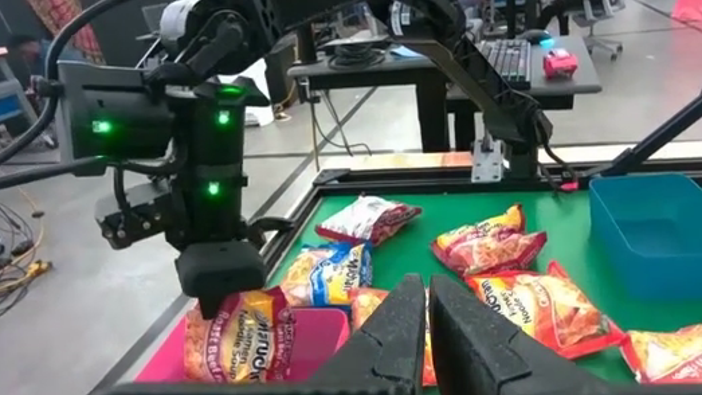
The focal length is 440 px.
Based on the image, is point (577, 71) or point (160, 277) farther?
point (160, 277)

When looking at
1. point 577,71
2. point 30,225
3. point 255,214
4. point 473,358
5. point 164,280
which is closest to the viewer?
point 473,358

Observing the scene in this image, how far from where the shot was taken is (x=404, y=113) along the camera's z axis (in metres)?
3.819

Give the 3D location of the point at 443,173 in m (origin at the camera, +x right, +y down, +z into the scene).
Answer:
(0.172, -0.043, 0.794)

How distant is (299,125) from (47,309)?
2505 millimetres

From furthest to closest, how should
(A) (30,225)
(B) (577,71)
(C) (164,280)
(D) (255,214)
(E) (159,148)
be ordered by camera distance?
(A) (30,225) → (D) (255,214) → (C) (164,280) → (B) (577,71) → (E) (159,148)

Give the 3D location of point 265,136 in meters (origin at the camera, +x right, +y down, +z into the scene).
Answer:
(-0.761, -0.544, 4.006)

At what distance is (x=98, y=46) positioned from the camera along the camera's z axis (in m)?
5.396

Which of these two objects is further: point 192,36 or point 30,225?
point 30,225

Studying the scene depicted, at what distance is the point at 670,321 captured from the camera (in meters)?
0.420

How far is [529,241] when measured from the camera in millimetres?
516

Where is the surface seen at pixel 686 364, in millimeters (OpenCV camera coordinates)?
(284, 141, 337)

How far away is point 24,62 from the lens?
4.757 m

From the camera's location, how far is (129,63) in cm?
558.2

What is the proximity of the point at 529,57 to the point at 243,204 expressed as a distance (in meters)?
2.115

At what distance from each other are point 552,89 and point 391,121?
9.141 feet

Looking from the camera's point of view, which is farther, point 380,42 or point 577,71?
point 380,42

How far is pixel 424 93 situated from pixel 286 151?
2.560 metres

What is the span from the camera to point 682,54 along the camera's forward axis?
13.036ft

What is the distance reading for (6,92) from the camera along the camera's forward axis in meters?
4.325

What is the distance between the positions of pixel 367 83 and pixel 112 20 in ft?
17.759

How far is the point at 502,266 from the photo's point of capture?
1.696ft

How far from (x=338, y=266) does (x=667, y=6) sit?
6.396m
